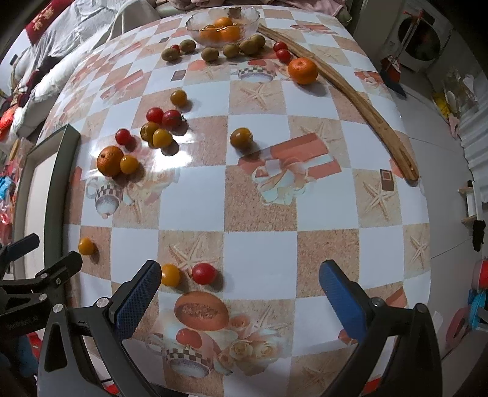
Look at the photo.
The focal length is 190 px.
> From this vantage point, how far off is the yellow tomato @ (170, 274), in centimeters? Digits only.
15.0
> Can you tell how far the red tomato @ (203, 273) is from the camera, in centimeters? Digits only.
14.7
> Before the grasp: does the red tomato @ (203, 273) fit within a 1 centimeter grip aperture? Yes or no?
No
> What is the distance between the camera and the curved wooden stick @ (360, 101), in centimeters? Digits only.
17.4
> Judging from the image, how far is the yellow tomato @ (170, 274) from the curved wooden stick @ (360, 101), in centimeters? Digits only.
29.1
